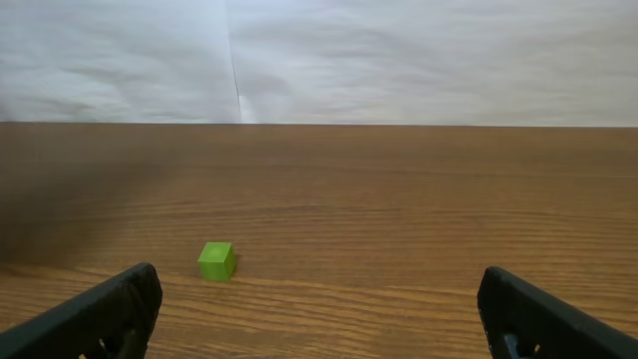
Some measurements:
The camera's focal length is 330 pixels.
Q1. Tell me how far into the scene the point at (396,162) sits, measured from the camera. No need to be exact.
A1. 507 mm

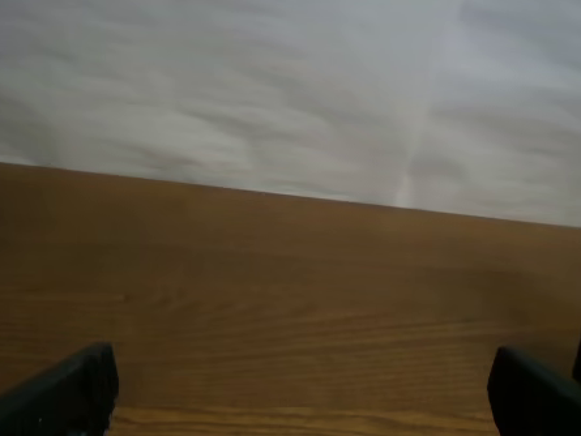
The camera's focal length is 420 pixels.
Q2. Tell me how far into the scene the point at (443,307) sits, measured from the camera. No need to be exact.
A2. 481 mm

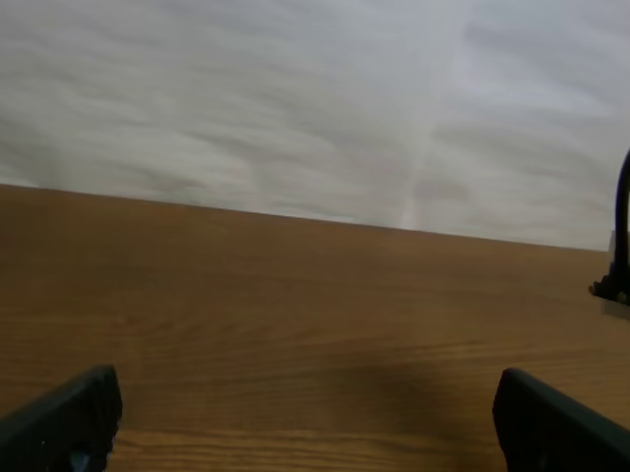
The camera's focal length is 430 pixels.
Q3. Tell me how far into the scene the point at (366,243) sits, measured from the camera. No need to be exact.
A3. 645 mm

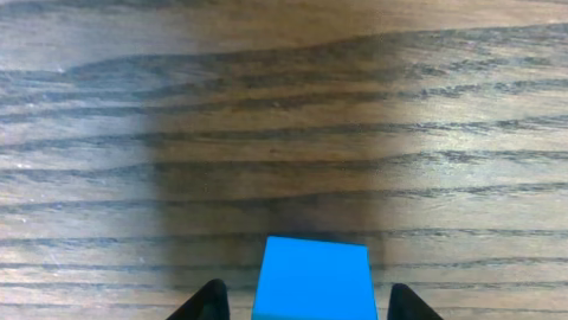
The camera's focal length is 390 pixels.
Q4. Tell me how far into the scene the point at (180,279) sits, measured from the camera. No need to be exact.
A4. 106 mm

